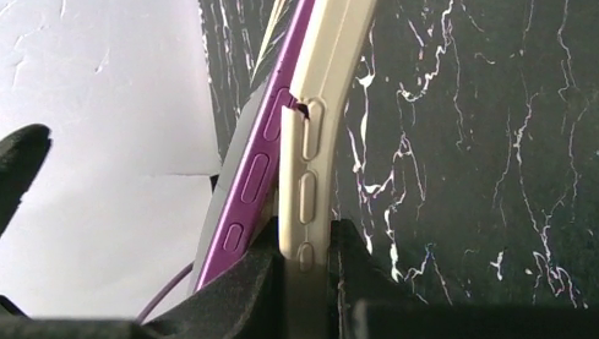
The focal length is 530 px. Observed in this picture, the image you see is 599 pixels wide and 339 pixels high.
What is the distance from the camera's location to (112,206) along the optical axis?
70.8cm

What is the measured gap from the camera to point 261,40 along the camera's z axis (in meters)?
0.484

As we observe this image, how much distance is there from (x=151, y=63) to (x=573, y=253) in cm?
57.3

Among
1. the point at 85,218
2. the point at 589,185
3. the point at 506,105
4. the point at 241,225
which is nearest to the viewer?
the point at 241,225

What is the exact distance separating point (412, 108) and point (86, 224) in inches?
21.09

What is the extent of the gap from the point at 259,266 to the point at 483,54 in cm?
17.5

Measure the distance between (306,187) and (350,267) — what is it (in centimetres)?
1.8

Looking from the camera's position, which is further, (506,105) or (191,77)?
(191,77)

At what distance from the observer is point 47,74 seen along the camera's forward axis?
2.070 ft

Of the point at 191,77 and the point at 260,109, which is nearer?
the point at 260,109

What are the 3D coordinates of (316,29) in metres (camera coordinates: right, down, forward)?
(0.003, -0.026, 0.097)

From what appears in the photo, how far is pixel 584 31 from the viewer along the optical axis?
187mm

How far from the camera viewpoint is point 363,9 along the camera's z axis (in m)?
0.097

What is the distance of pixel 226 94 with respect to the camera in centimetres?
63.1

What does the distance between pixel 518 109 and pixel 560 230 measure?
5.5 centimetres

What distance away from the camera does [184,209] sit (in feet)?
2.466

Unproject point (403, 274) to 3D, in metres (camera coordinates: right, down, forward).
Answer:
(0.069, 0.069, 0.346)

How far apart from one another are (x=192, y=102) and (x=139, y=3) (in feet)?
0.451

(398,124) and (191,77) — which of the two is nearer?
(398,124)

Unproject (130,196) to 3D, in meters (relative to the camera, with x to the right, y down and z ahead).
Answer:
(-0.220, 0.035, 0.714)

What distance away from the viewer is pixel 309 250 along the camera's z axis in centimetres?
11.3

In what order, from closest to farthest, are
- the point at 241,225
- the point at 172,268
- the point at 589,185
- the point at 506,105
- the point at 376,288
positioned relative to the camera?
the point at 376,288
the point at 241,225
the point at 589,185
the point at 506,105
the point at 172,268

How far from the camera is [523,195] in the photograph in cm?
23.3
